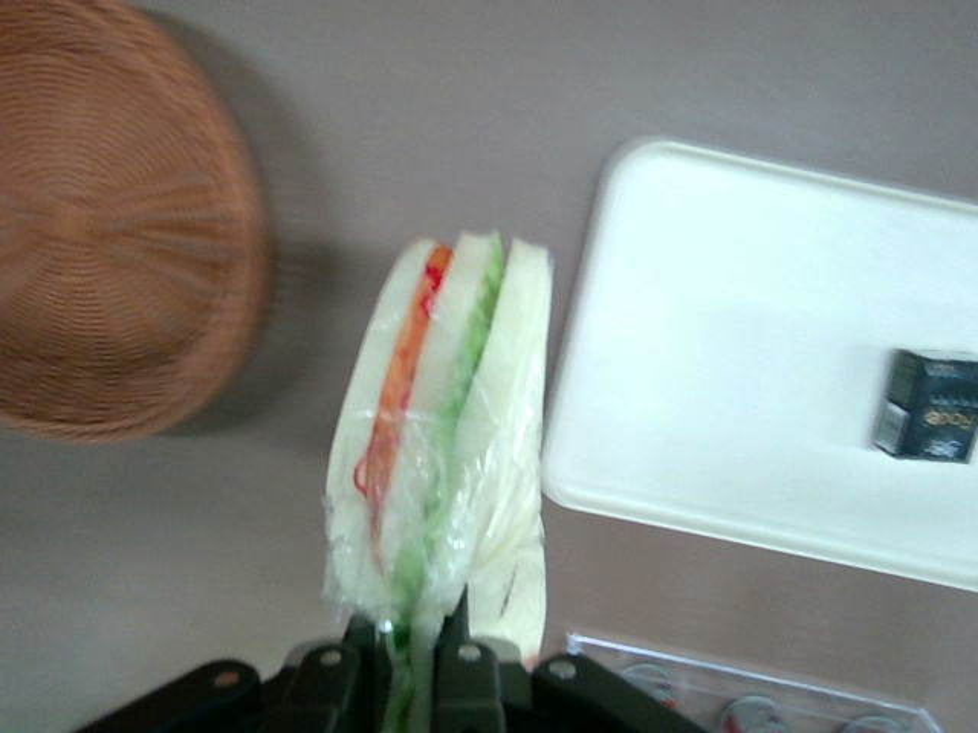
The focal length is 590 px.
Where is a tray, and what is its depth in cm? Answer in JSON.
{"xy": [734, 351], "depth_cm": 40.9}
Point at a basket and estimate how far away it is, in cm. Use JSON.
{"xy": [115, 229], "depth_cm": 40.8}
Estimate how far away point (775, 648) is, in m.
0.479
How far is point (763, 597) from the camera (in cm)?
46.6
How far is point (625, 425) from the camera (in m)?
0.431
